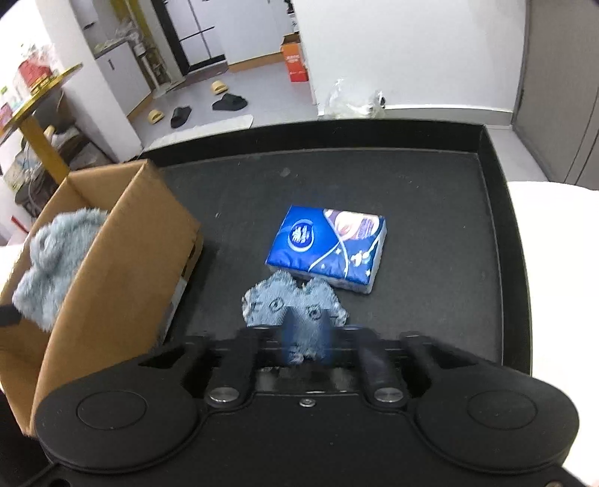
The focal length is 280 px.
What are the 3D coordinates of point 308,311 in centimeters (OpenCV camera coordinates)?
(0.0, 3.0, 13.2)

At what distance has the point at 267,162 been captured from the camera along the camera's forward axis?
0.875ft

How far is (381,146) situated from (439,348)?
204mm

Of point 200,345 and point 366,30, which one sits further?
point 366,30

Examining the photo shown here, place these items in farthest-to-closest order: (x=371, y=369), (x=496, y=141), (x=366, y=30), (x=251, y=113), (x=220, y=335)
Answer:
(x=251, y=113), (x=496, y=141), (x=366, y=30), (x=220, y=335), (x=371, y=369)

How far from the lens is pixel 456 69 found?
78.4 centimetres

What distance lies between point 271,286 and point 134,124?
230.8 cm

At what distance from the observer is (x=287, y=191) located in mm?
238

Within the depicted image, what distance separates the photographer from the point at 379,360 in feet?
0.241

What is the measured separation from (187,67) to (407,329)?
3040mm

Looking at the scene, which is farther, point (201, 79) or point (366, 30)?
point (201, 79)

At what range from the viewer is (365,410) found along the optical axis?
5.2cm

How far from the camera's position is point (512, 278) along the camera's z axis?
137 millimetres

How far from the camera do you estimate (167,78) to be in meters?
2.130

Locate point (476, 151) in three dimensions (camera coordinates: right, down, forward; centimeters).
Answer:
(15.2, -8.7, 20.9)

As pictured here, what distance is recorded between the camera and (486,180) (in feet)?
0.624

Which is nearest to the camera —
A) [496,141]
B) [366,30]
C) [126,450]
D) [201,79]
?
[126,450]

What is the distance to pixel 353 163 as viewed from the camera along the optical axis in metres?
0.237

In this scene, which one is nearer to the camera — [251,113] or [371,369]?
[371,369]

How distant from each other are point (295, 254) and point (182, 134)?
1477 millimetres

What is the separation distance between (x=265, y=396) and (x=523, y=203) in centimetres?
23.7

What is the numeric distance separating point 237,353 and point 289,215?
12.9cm

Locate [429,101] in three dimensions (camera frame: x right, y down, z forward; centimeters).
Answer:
(48.0, -57.9, 92.2)
